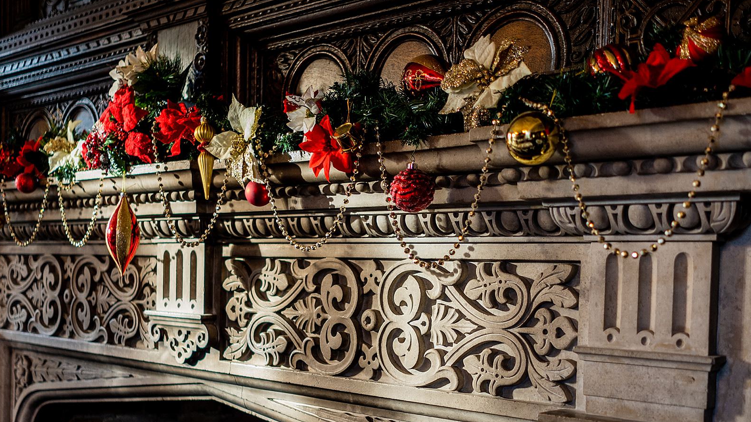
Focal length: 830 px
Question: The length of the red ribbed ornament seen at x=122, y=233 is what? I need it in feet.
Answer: Approximately 0.6 ft.

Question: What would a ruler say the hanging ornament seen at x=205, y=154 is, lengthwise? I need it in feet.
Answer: Approximately 0.6 ft.

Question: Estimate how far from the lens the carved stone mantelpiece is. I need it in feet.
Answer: Approximately 5.4 ft.

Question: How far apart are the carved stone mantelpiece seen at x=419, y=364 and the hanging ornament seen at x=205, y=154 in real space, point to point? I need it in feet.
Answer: Approximately 2.2 ft.

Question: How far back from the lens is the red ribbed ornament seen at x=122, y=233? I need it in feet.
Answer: Approximately 6.4 ft.

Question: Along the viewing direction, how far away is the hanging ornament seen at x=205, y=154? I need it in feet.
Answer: Approximately 5.9 ft.

